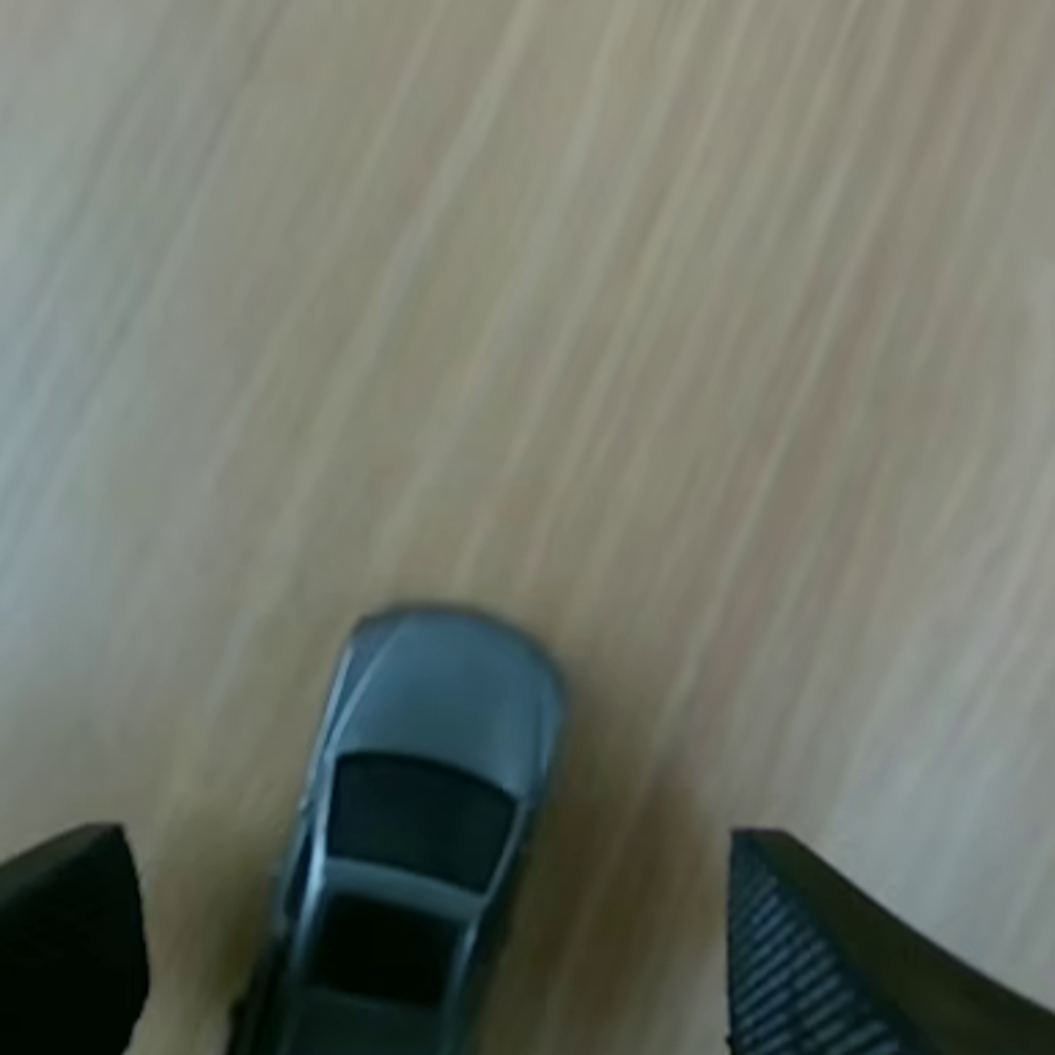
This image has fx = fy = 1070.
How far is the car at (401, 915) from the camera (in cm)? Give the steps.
Physical size ≈ 2.4 cm
Opposite edges: (278, 881), (500, 943)
Size in the image = sqrt((500 - 278)^2 + (943 - 881)^2) = 230 px
Distance from the camera = focal length * physical size / size in the image = 1070 * 2.4 / 230 = 11.2 cm
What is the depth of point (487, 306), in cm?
13.3
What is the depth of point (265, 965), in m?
0.112
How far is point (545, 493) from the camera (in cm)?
13.2
